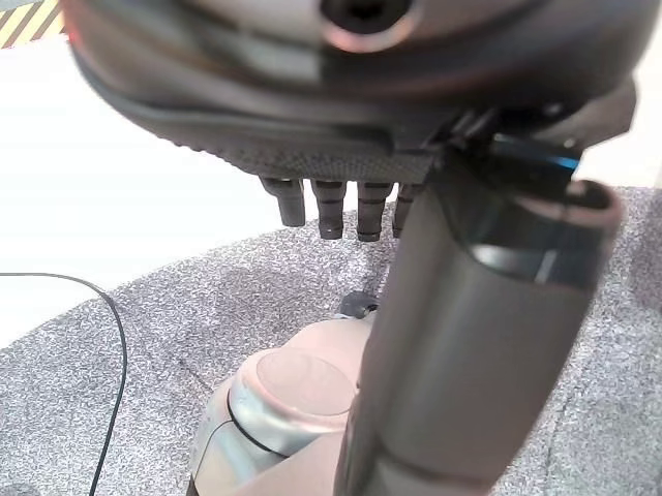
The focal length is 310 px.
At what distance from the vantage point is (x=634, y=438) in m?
0.455

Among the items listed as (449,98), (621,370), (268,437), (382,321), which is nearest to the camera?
(449,98)

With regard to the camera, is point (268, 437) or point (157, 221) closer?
point (268, 437)

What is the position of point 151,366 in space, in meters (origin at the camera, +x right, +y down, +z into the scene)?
(-0.305, 0.170, 0.498)

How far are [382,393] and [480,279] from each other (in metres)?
0.038

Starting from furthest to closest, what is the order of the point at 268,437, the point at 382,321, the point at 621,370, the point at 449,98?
the point at 621,370 → the point at 268,437 → the point at 382,321 → the point at 449,98

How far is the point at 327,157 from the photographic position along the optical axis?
7.3cm

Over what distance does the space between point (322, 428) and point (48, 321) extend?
596mm

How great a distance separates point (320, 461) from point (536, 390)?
9.2 cm

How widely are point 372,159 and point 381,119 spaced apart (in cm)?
1.6

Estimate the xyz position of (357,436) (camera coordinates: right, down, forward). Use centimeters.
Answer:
(0.3, 4.9, 8.7)

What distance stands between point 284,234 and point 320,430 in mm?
392

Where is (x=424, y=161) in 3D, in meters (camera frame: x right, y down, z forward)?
(0.017, -0.021, 0.069)

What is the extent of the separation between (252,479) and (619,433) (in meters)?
0.573

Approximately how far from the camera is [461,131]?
0.191 ft

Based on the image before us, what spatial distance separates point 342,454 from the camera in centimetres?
10.9

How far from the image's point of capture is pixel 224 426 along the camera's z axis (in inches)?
5.98

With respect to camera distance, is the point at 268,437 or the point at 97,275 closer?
the point at 268,437

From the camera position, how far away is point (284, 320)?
1.628 ft

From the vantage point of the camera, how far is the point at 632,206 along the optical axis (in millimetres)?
469

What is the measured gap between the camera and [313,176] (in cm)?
8.9

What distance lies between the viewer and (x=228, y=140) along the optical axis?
2.54 inches

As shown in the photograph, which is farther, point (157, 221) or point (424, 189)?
point (157, 221)
